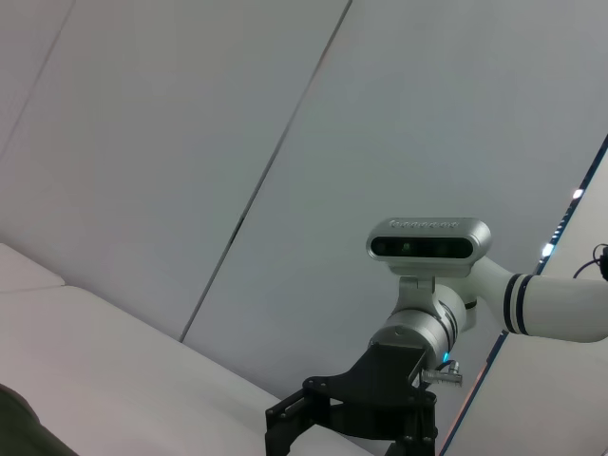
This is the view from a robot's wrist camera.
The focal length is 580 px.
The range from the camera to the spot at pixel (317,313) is 82.8cm.
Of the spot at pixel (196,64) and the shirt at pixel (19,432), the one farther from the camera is the spot at pixel (196,64).
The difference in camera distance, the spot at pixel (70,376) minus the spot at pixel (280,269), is -24.4cm.
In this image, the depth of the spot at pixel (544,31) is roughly 77.4cm.
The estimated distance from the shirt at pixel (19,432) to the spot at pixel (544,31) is 75.7cm.
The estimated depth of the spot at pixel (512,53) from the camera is 78.1cm.
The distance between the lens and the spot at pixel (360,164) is 81.6cm.
